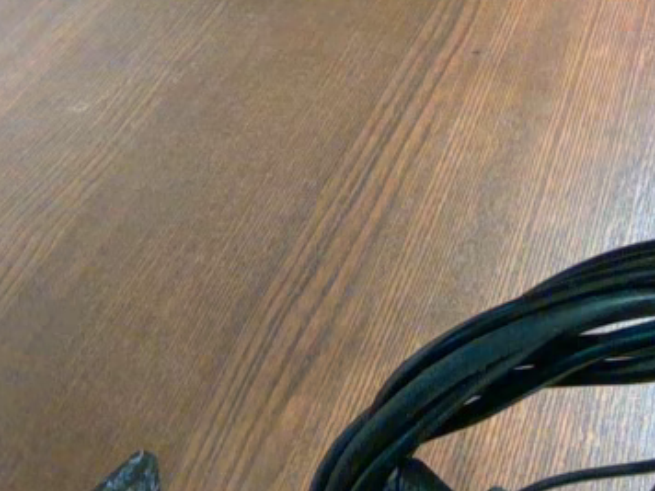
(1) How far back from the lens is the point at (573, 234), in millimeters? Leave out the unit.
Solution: 299
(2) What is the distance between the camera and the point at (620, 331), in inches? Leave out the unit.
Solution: 3.7
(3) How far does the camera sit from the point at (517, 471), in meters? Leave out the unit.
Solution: 0.234
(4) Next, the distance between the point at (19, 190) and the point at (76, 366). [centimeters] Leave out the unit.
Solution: 13.6
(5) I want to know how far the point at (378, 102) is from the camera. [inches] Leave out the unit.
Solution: 14.5
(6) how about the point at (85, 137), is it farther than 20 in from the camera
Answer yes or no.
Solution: No.
